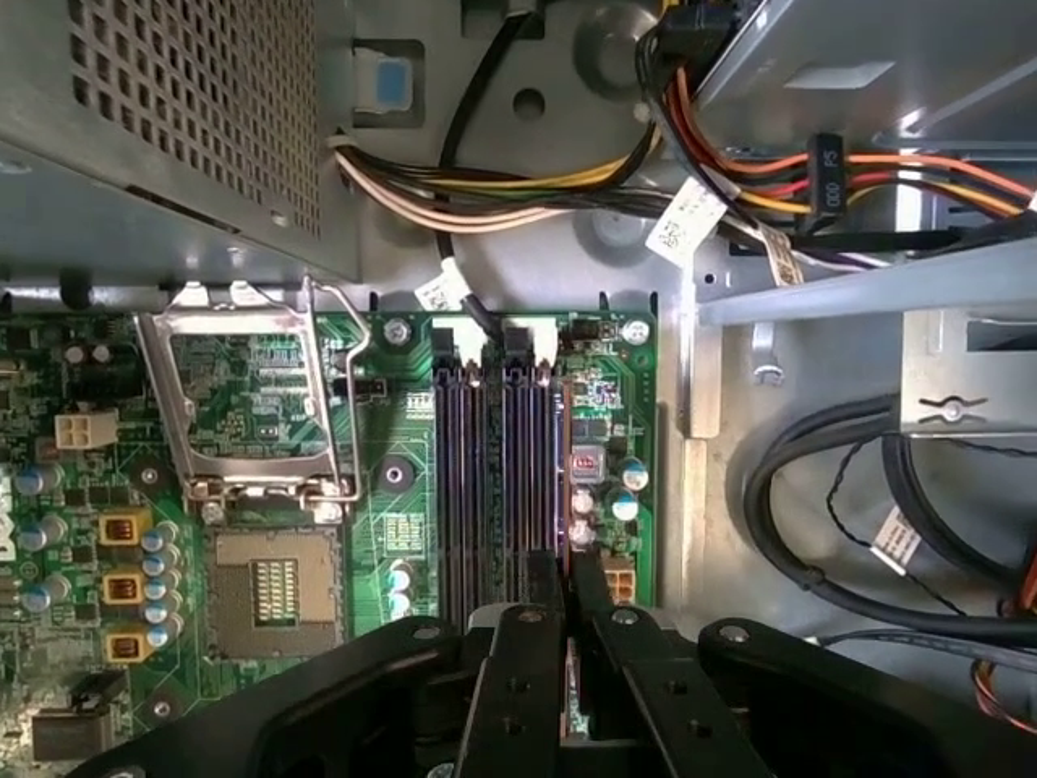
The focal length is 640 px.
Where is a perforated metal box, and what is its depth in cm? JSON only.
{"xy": [179, 115], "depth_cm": 9.0}
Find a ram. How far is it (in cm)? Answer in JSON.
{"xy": [564, 461], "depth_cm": 19.2}
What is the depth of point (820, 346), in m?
0.21
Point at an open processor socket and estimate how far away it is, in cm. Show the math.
Position in the image: (266, 585)
Endpoints: (212, 595), (340, 592)
Apparent size = √((340 − 212)² + (595 − 592)²) = 128 px
True size ≈ 4.0 cm
Depth = focal length × true size ÷ apparent size = 640 × 4.0 ÷ 128 = 20.0 cm
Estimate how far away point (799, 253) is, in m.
0.19
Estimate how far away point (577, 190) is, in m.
0.19
